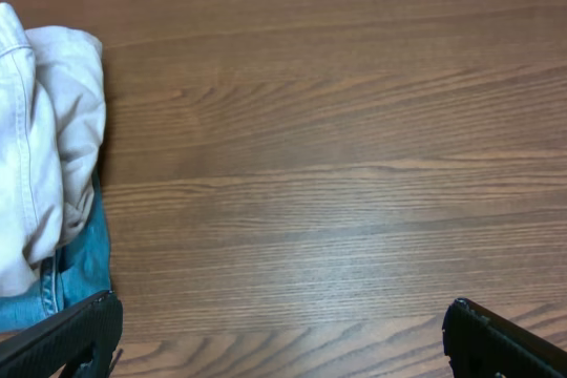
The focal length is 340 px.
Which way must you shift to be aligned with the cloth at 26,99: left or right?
Confirmed: left.
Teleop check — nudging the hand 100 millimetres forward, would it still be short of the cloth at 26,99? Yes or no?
yes
